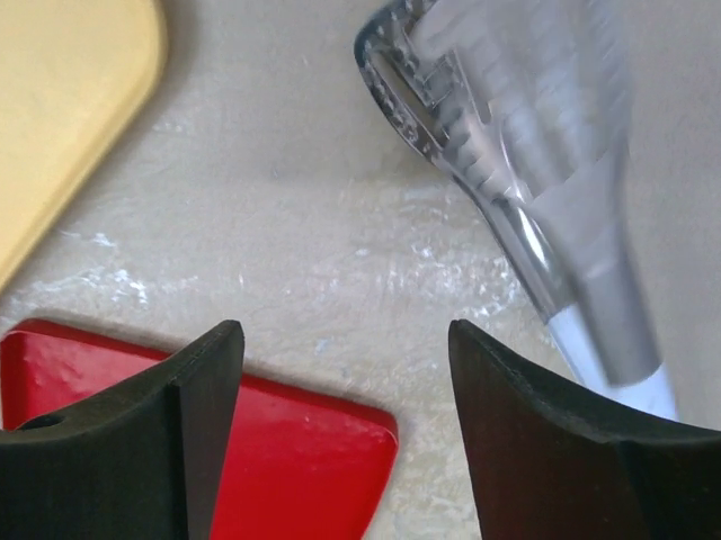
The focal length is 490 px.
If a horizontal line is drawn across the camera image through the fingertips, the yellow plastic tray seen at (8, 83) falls above it.
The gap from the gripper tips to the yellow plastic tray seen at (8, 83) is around 16.1 centimeters.
